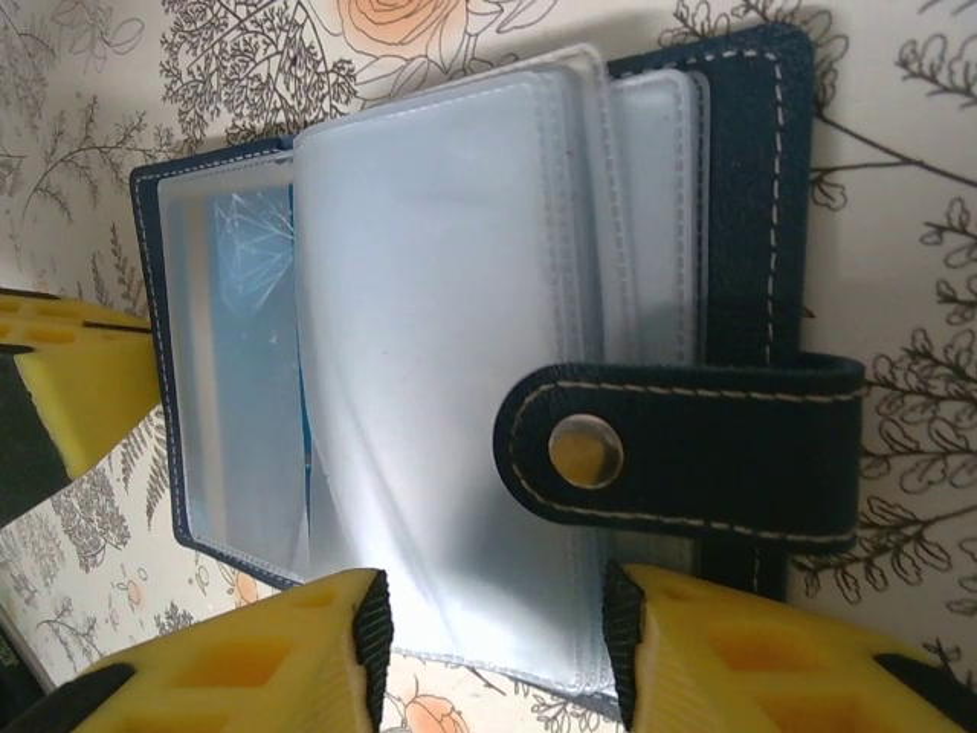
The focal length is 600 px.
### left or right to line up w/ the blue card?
left

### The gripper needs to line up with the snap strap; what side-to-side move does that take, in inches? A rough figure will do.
right: 1 inch

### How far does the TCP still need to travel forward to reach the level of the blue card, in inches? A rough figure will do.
2 inches

